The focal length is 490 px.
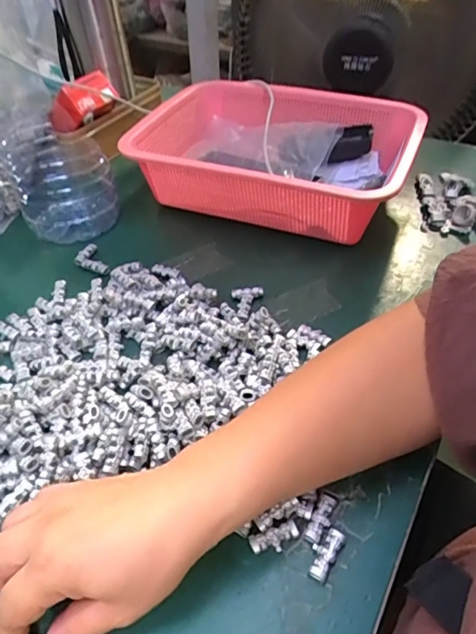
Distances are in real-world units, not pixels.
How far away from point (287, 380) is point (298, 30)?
536 mm

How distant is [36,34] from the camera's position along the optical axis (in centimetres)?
74.3

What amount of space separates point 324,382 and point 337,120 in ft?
1.36

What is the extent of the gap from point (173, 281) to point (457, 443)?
0.910ft

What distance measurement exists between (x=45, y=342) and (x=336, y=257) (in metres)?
0.29

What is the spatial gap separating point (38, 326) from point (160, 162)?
20.5 cm

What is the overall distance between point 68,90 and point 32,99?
0.218ft

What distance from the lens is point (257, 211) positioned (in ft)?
1.67

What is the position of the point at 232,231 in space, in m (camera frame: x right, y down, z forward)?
(-0.006, -0.094, 0.533)

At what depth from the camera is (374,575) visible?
28.6 cm

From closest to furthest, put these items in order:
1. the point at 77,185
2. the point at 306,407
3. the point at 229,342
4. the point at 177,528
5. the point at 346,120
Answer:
the point at 177,528, the point at 306,407, the point at 229,342, the point at 77,185, the point at 346,120

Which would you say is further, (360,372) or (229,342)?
(229,342)

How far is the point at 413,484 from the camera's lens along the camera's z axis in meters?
0.33

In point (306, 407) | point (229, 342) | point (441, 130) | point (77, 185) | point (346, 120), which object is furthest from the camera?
point (441, 130)

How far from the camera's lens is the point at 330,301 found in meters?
0.45

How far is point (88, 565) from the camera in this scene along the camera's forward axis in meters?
0.23

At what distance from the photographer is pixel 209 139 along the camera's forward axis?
61.3cm

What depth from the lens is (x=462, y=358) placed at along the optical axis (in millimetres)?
262

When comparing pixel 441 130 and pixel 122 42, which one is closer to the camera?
pixel 122 42

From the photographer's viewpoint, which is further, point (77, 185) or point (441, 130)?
point (441, 130)

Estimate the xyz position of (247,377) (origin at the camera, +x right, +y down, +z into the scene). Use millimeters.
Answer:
(7, 48, 382)

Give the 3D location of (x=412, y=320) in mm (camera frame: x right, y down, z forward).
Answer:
(106, 2, 296)

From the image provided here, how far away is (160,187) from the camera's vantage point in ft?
1.76
